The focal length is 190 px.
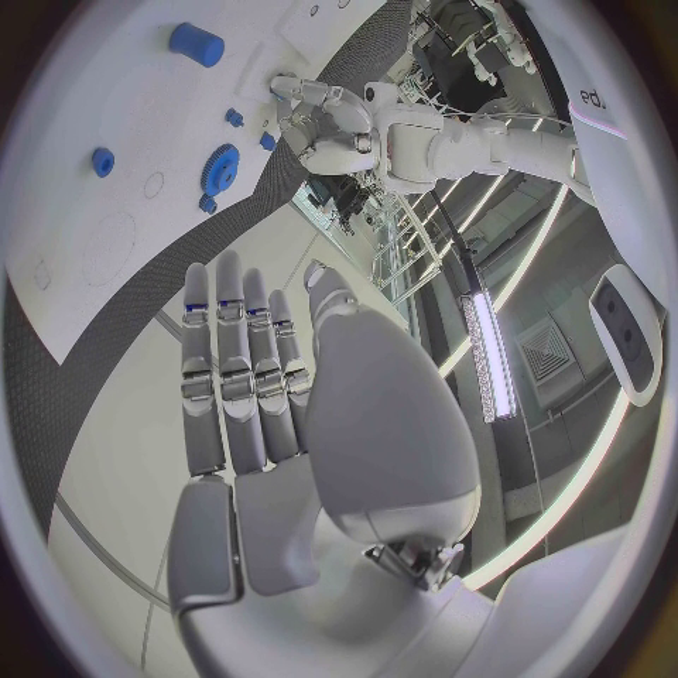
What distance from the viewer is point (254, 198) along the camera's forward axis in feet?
1.32

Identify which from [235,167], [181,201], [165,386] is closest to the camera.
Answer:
[181,201]

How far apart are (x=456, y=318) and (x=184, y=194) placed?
307.0cm

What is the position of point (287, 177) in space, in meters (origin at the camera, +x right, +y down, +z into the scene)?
(-0.139, -0.398, 0.496)

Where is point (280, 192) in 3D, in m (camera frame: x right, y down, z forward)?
(-0.173, -0.388, 0.548)

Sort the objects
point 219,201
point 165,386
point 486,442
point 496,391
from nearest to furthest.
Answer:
point 219,201, point 496,391, point 165,386, point 486,442

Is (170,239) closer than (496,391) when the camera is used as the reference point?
Yes

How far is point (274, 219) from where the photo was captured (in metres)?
1.24

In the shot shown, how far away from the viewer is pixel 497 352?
0.51 m

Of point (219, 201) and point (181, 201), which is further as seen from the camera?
point (219, 201)

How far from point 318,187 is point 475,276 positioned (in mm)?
1766

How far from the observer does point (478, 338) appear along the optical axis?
57.7 cm

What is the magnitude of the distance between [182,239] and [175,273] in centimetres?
6.2

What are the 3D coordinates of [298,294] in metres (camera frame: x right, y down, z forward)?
(-0.291, -0.307, 1.601)

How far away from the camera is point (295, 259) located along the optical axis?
1.54 metres

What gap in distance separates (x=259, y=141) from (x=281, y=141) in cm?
9.6

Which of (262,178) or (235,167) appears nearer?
(235,167)

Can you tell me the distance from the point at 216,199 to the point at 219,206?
0.03 m

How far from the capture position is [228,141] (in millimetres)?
173

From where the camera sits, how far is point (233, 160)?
0.632 feet

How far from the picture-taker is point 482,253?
2.85 m

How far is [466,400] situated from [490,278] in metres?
1.79

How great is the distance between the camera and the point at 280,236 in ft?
4.42
